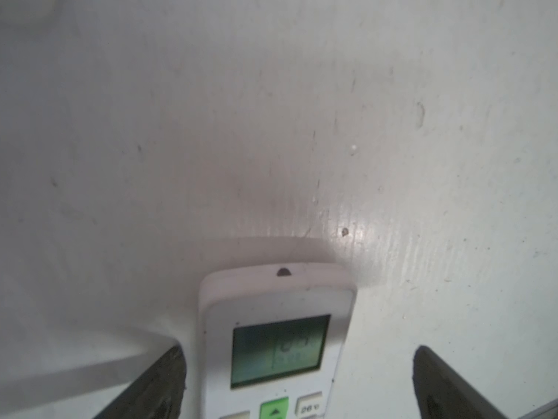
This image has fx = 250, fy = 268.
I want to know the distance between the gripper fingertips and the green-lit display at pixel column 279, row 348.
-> 10 mm
